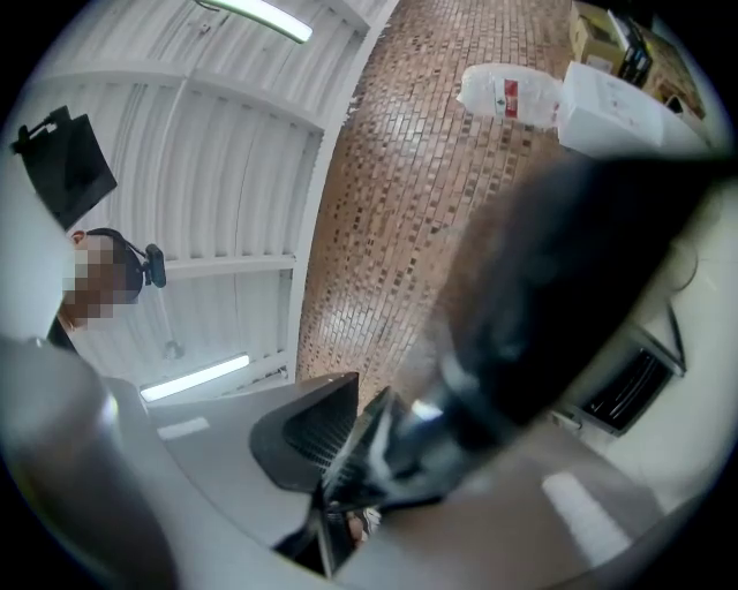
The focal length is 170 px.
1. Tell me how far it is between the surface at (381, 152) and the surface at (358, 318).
That's roughly 1.28 m.
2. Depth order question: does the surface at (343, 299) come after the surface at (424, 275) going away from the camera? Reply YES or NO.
YES
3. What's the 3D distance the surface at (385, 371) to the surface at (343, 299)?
Around 0.70 m, point to point.
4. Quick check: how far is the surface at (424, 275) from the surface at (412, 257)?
The distance is about 0.14 m.
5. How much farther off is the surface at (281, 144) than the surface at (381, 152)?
About 0.21 m further away.
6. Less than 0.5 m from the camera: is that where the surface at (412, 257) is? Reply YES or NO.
NO
